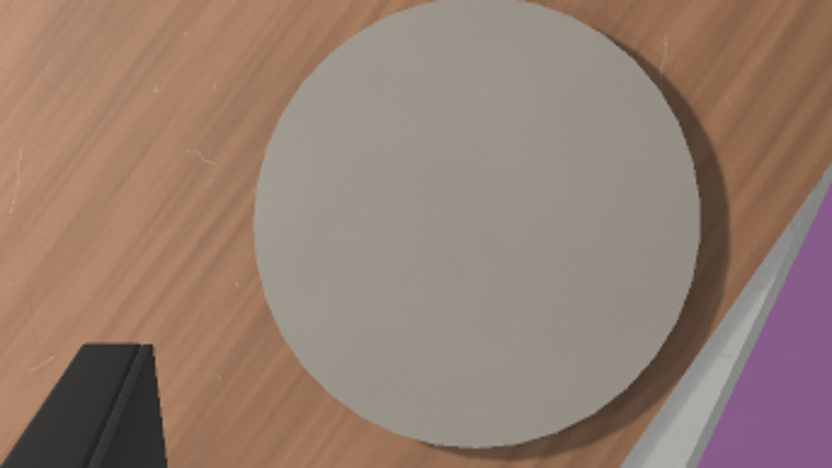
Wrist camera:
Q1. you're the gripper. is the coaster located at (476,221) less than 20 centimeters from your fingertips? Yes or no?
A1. yes

